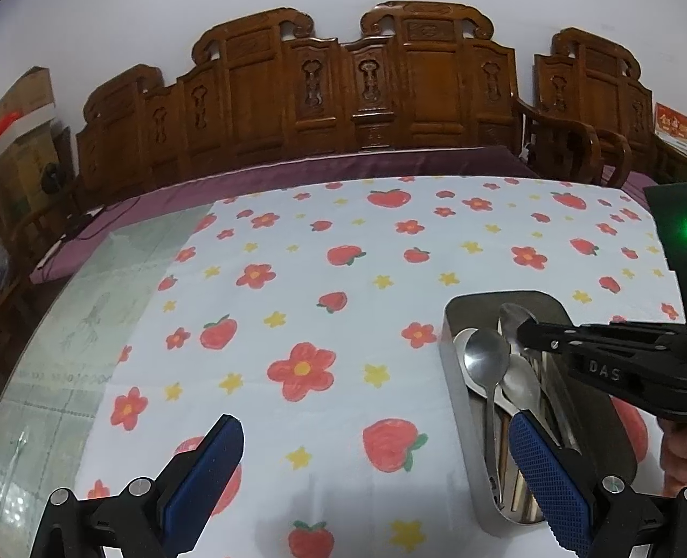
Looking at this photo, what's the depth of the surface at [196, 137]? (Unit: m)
About 1.252 m from the camera.

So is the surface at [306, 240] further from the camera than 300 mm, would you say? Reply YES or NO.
YES

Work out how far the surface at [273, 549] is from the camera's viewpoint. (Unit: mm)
Looks like 182 mm.

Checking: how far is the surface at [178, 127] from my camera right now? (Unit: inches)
About 48.6 in from the camera.

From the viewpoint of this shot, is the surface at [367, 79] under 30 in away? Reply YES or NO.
NO

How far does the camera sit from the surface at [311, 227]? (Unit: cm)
54.4 cm or so.

